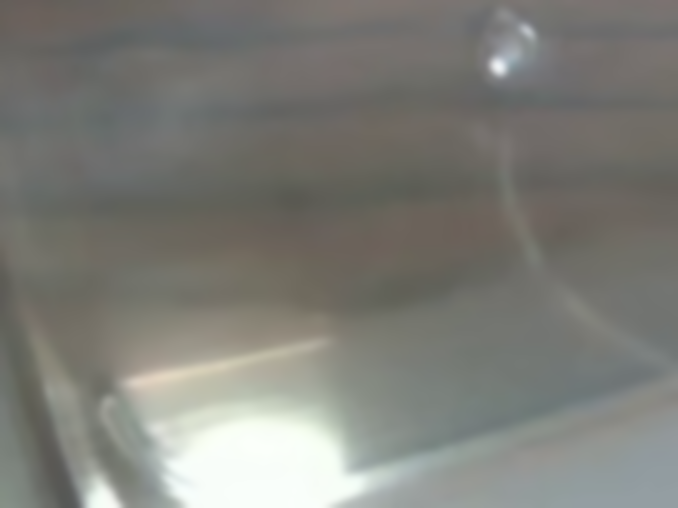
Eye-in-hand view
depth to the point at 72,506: 20.6 cm
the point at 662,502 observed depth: 21.1 cm
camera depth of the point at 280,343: 20.8 cm
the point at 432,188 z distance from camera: 20.6 cm
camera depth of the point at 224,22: 18.5 cm
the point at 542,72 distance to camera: 20.5 cm
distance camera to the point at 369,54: 19.4 cm
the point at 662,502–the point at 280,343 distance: 7.7 cm
